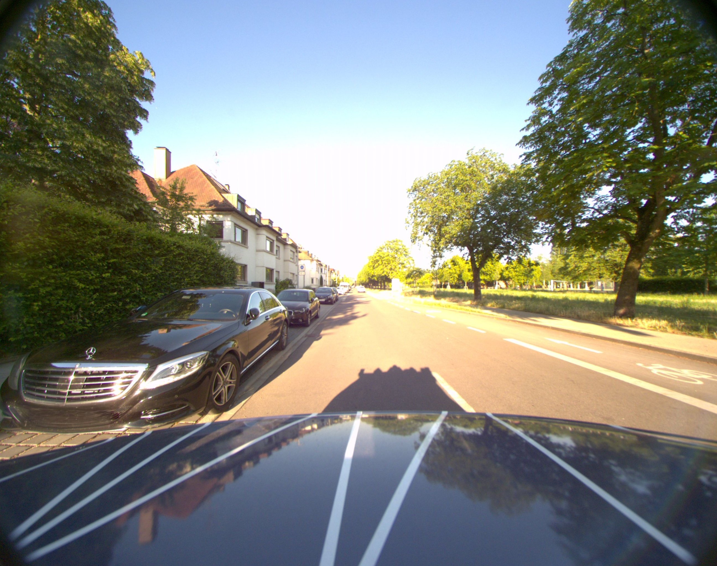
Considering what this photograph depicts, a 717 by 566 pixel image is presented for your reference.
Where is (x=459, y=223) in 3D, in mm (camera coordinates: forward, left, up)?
(15658, -6185, 3840)

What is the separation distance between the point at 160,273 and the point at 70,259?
98.6 inches

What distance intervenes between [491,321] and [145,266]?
12.4 m

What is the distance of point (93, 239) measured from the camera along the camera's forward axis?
5431 mm

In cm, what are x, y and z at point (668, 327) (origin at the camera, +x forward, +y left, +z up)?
(736, -903, -123)

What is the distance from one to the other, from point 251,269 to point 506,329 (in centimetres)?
2005

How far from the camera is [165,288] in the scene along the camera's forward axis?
7.77 meters

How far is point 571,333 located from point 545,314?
14.1 feet

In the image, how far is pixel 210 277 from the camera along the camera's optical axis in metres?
10.1

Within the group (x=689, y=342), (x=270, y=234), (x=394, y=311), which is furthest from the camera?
(x=270, y=234)

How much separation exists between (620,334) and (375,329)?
23.6 feet

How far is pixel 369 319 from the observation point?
12.3 m

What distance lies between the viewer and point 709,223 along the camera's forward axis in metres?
8.41

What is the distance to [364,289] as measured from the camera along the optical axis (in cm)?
6180

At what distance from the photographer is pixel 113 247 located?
5964 millimetres

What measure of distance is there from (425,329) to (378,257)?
47.5 m

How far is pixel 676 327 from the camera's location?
7.40 m

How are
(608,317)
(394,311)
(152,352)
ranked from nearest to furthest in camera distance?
1. (152,352)
2. (608,317)
3. (394,311)

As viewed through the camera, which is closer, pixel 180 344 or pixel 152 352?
pixel 152 352

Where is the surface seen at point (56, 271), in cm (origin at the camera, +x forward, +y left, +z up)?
(489, 590, 27)

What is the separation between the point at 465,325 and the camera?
9.92m

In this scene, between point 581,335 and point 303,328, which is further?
point 303,328

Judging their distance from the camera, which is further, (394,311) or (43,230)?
(394,311)
